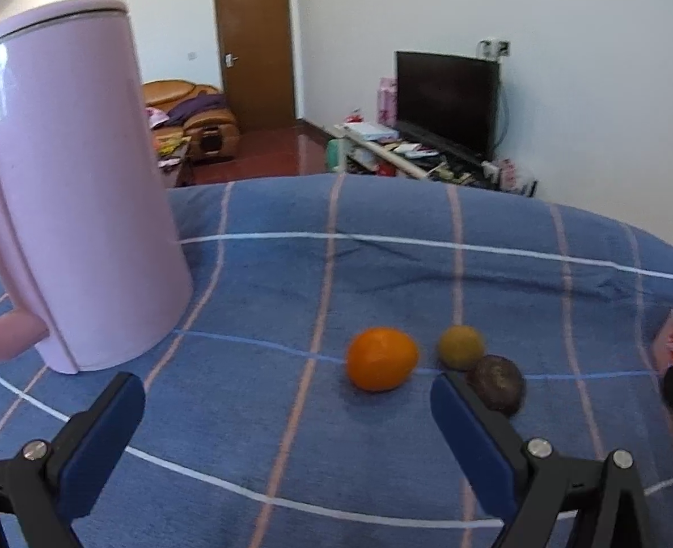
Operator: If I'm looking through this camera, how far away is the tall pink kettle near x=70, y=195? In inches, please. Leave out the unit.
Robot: 5.1
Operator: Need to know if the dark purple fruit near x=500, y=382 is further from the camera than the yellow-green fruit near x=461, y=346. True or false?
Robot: false
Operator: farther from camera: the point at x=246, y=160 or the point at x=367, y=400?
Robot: point at x=246, y=160
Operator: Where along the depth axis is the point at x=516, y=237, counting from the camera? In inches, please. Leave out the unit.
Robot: 9.0
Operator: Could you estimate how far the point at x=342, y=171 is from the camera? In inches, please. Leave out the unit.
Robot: 90.5
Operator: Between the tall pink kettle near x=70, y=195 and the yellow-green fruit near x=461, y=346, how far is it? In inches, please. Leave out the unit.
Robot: 8.7
